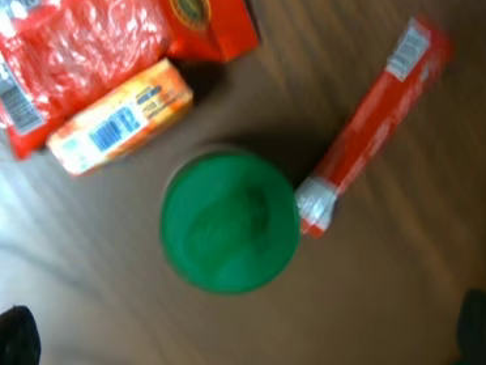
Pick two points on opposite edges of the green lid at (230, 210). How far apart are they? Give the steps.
Physical span ≈ 6.3 cm
Endpoints: (230, 152), (230, 292)
Span in the image = 292 - 152 = 140 px
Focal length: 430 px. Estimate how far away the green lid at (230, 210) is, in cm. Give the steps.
Distance = focal length * physical span / span in the image = 430 * 6.3 / 140 = 19.4 cm
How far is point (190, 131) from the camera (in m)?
0.27
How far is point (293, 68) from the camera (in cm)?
26.9
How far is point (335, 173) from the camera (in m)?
0.27
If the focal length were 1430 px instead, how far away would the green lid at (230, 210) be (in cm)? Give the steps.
Distance = focal length * physical span / span in the image = 1430 * 6.3 / 140 = 64.3 cm
